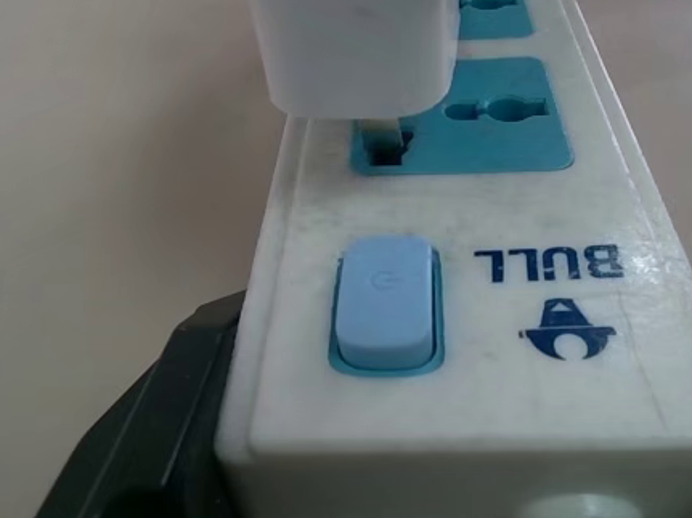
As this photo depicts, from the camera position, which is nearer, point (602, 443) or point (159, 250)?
point (602, 443)

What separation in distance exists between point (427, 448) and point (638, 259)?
0.036 m

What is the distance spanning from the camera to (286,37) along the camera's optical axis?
0.074 metres

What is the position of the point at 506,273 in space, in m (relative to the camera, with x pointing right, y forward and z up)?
(0.020, 0.076, -0.002)

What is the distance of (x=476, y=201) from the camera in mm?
84

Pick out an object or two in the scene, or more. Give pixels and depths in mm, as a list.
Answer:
- blue panel (463, 117): 102 mm
- pale blue rocker switch (384, 303): 71 mm

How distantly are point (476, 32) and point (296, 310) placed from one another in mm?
69

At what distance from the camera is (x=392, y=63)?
0.247 ft

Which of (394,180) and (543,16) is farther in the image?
(543,16)

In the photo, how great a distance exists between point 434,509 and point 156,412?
1.25 inches

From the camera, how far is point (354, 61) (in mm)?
75

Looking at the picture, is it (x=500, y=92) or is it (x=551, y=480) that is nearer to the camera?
(x=551, y=480)

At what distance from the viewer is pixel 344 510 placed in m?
0.071

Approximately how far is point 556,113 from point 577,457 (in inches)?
2.16

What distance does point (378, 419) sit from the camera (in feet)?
0.210

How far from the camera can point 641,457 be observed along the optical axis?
0.061m

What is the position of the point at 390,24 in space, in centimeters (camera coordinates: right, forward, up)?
(0.5, 7.1, 2.6)

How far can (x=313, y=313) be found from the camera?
0.244ft
